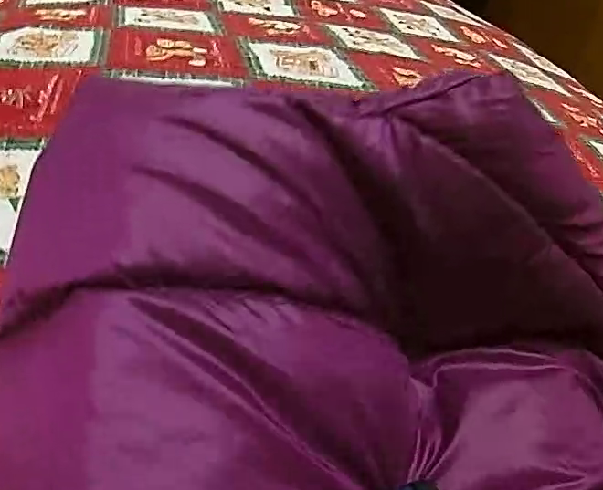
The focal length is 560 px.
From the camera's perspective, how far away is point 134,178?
0.340 feet

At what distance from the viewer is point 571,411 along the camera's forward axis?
0.123 m

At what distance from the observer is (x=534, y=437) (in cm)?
11.6

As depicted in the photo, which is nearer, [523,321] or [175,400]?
[175,400]

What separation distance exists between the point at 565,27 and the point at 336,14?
6.898 ft

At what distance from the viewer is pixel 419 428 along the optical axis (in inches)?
4.52

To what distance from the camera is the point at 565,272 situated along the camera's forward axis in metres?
0.133

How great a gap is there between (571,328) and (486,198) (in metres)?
0.046

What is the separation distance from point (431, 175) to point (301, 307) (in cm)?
4.2

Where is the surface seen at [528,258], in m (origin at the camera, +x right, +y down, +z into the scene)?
(0.056, 0.002, 0.130)

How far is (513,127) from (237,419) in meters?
0.090

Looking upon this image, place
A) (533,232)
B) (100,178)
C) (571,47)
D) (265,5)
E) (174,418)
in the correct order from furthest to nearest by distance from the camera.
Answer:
(571,47) > (265,5) > (533,232) > (100,178) > (174,418)

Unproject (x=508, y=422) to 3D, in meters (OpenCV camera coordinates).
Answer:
(0.049, 0.037, 0.118)

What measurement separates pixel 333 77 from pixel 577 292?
1.010 ft

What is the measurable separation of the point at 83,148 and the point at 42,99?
8.68 inches

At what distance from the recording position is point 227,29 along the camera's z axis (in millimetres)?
462

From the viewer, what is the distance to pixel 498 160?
12.4cm

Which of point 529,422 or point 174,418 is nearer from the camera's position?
point 174,418

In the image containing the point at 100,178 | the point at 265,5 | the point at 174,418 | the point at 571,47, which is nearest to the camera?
the point at 174,418

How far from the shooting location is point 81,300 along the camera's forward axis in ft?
0.296

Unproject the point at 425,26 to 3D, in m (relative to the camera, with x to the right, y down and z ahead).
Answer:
(0.156, -0.256, 0.620)

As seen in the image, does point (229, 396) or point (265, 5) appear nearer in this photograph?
point (229, 396)

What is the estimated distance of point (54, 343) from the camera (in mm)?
86
